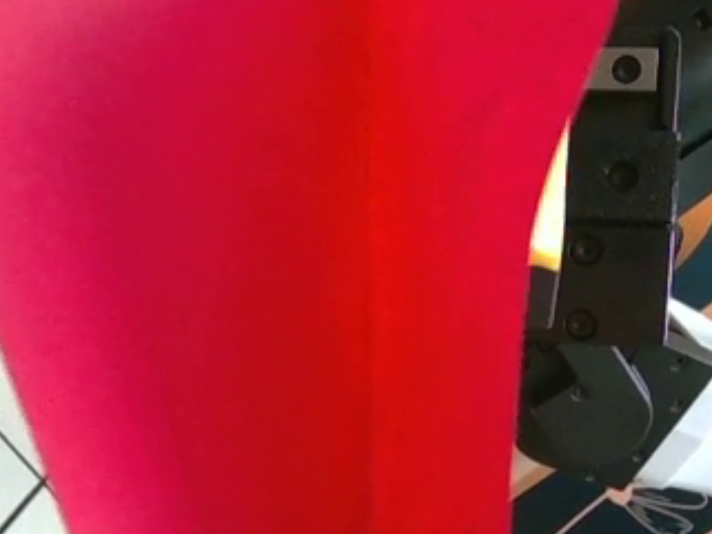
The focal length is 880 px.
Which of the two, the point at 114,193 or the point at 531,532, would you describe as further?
the point at 531,532

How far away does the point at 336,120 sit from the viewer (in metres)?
0.067

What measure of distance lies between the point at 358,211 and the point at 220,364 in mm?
16

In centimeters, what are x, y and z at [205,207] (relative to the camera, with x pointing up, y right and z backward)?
(0.4, -1.0, -6.0)

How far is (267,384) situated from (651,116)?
0.147m

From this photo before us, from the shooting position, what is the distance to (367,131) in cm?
6.8

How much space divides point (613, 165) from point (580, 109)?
0.046 ft

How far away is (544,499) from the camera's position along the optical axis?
2.586ft

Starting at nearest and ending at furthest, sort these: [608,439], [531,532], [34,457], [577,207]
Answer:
[577,207]
[608,439]
[34,457]
[531,532]

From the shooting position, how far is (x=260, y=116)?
6.3 centimetres

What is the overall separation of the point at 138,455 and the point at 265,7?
0.033 meters

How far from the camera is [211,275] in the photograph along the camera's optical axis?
0.060 metres

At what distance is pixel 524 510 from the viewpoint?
0.792m

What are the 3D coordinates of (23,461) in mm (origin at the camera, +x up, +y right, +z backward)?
(-125, -214, -556)

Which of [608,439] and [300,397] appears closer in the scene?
[300,397]

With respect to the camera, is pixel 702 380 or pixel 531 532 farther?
pixel 531 532

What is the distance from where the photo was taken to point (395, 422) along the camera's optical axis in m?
0.065

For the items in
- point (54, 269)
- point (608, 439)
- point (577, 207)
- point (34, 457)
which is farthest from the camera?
point (34, 457)

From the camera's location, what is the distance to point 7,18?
0.170 ft

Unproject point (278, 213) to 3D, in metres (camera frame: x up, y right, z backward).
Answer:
(0.004, -0.006, -0.064)

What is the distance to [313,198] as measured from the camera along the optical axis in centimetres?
6.5

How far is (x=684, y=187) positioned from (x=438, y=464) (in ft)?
0.760

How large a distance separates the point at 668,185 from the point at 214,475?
145 millimetres
